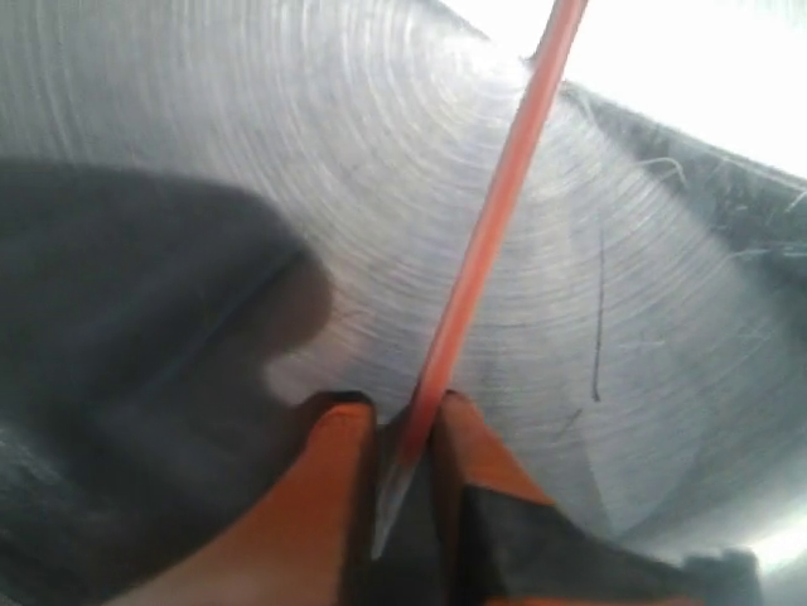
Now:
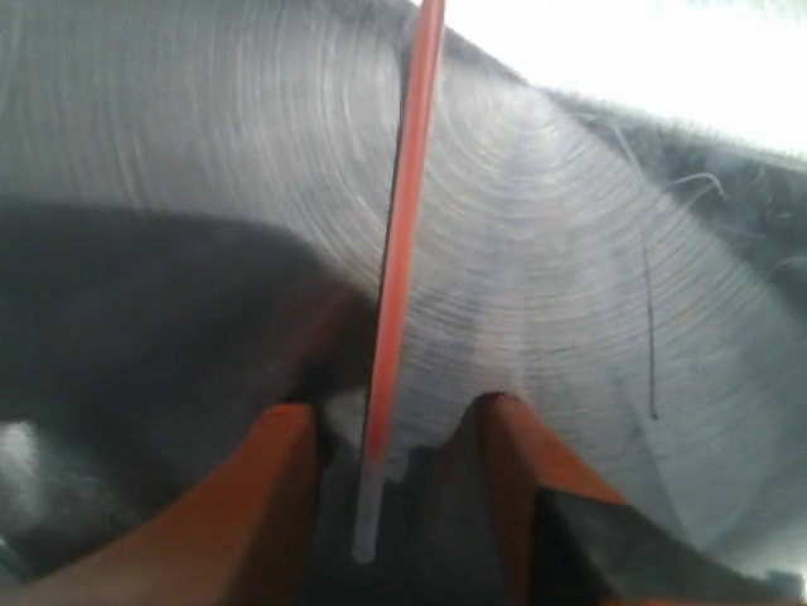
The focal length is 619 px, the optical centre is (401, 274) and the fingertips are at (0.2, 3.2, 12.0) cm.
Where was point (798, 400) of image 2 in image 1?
[734, 391]
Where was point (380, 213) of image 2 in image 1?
[334, 171]
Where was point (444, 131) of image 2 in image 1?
[407, 85]
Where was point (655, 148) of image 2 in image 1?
[621, 126]
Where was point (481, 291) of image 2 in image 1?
[434, 260]
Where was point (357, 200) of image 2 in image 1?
[311, 153]
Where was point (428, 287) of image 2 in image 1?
[380, 252]
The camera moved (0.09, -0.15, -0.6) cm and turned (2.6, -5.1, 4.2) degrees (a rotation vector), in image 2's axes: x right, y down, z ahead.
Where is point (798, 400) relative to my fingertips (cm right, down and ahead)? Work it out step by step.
Same point in image 1: (734, 391)
Lens distortion: small
Corrected for the turn = (734, 391) rotated by (-2.6, 5.1, -4.2) degrees = (822, 399)
Shift in x = 822 - 798 = 24 px
Pixels from centre = 822 - 401 = 421 px
Depth = (focal length × move right - pixels from centre × move ahead) / shift = (619 × 0.09 - 421 × (-0.6)) / 24 = (55.71 - (-252.6)) / 24 = 308.31 / 24 = 12.8 cm
Right of the camera = (x - centre x) × depth / focal length = (798 - 401) × 12.8 / 619 = 8.2 cm
Down from the camera = (y - centre y) × depth / focal length = (400 - 274) × 12.8 / 619 = 2.6 cm
From the fingertips = (right, down, depth) - fingertips = (8.2, 2.6, 12.8) - (0.2, 3.2, 12.0) = (8.0, -0.6, 0.8) cm
Would closing now pinch that exact spot? no
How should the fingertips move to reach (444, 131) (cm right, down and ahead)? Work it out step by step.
Same point in image 1: (407, 85)
Lens distortion: small
Corrected for the turn = (407, 85) rotated by (-2.6, 5.1, -4.2) degrees = (449, 113)
Shift in y = 113 - 131 = -18 px
Pixels from centre = 113 - 274 = -161 px
Depth = (focal length × move down - pixels from centre × move ahead) / shift = (619 × (-0.15) - (-161) × (-0.6)) / (-18) = (-92.85 - 96.6) / (-18) = -189.45 / (-18) = 10.5 cm
Right of the camera = (x - centre x) × depth / focal length = (444 - 401) × 10.5 / 619 = 0.7 cm
Down from the camera = (y - centre y) × depth / focal length = (131 - 274) × 10.5 / 619 = -2.4 cm
From the fingertips = (right, down, depth) - fingertips = (0.7, -2.4, 10.5) - (0.2, 3.2, 12.0) = (0.5, -5.6, -1.5) cm
Would closing now pinch that exact spot? no
